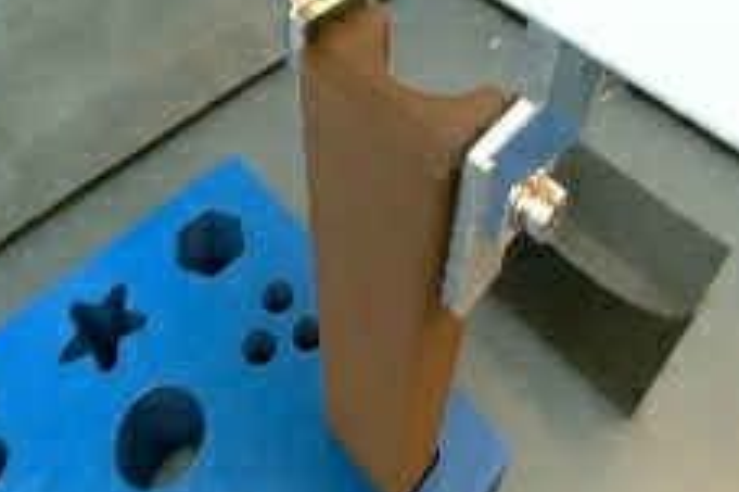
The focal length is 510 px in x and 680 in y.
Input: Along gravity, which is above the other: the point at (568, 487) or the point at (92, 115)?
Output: It's the point at (92, 115).
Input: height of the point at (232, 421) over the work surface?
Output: It's 4.9cm up.
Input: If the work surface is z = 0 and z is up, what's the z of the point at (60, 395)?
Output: It's 4.9cm up.
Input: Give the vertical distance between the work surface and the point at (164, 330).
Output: It's 4.9cm up.
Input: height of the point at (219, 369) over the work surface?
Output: It's 4.9cm up.
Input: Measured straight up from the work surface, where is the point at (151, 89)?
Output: It's 2.7cm up.
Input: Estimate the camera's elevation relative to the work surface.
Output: It's 26.6cm up.
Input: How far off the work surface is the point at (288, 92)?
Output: It's 0.0cm up.
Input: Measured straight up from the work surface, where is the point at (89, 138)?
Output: Its height is 2.2cm.
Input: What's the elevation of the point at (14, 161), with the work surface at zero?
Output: It's 3.1cm up.
